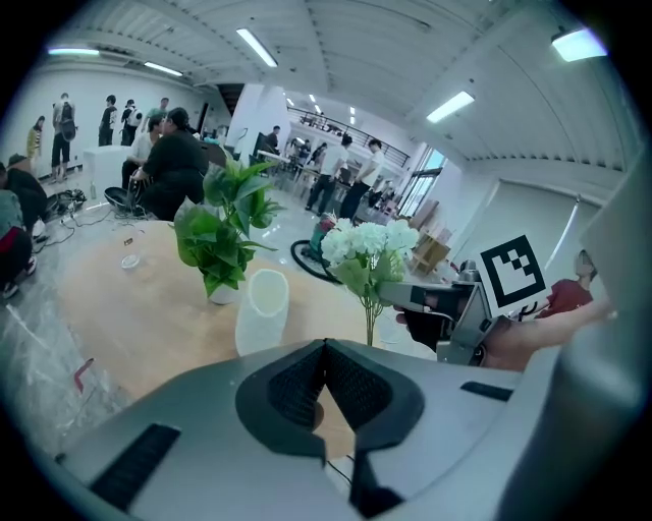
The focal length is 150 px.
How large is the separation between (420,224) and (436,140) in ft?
7.07

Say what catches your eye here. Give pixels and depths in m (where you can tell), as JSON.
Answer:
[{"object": "flowers", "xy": [366, 249], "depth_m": 0.204}, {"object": "vase", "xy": [262, 309]}, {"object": "potted green plant", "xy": [222, 229], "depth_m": 0.227}]

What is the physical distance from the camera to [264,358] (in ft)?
0.26

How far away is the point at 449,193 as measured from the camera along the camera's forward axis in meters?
3.13

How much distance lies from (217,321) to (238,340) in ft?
0.42

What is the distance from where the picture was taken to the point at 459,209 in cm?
270.5

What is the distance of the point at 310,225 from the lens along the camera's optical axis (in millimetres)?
2356

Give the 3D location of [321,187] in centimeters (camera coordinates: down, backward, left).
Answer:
(-143.4, -271.6, 7.7)

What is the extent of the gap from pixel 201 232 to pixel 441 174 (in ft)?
18.47

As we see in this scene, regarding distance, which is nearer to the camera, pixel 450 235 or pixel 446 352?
pixel 446 352

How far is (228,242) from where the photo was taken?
23.7 cm

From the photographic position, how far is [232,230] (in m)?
0.24

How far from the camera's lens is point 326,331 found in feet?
1.29

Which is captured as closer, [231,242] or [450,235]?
[231,242]

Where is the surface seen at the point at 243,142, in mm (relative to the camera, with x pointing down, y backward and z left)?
(-3185, -3150, 2139)

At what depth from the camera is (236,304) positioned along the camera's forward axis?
345mm

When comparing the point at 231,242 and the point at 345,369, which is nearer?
the point at 345,369

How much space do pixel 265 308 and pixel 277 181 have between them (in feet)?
13.87
